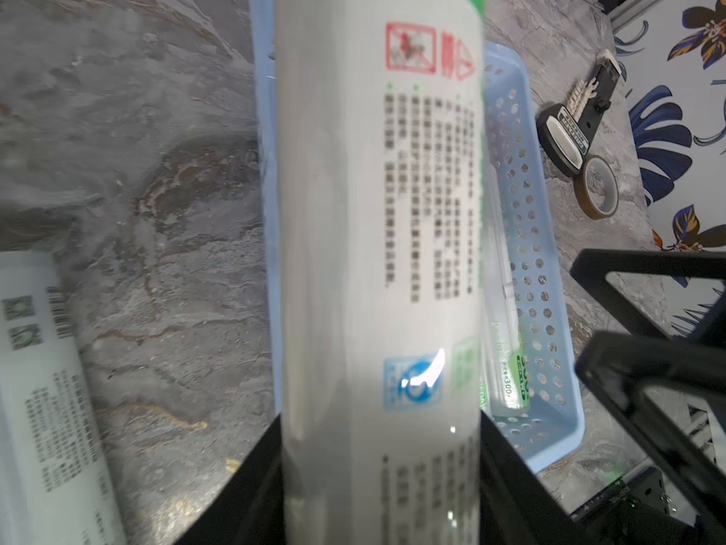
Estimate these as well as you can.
From the lens, the roll near (377, 236) is about 2 inches away.
Point (185, 57) appears at a camera distance of 9 inches.
Point (587, 234) is more remote from the camera than point (498, 291) by 5 inches.
Relative to the camera, point (516, 221) sits at a depth of 12 inches.
A string stretched from point (291, 49) to point (185, 57) would measure 10 inches.
